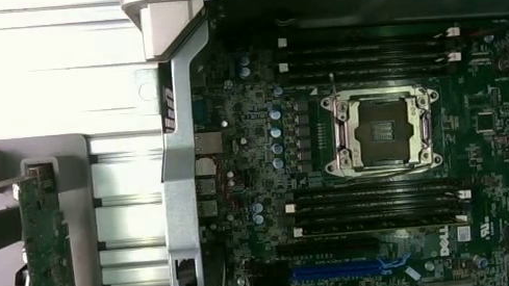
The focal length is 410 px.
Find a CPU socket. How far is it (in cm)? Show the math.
Location: (382, 123)
Endpoints: (334, 134), (431, 128)
Apparent size = √((431 - 334)² + (134 - 128)²) = 97 px
True size ≈ 8.4 cm
Distance from the camera = focal length × true size / apparent size = 410 × 8.4 / 97 = 35.5 cm
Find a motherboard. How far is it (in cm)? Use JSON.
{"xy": [371, 156], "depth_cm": 35.0}
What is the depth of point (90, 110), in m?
0.367
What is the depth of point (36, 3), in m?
0.363
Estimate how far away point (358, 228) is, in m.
0.346
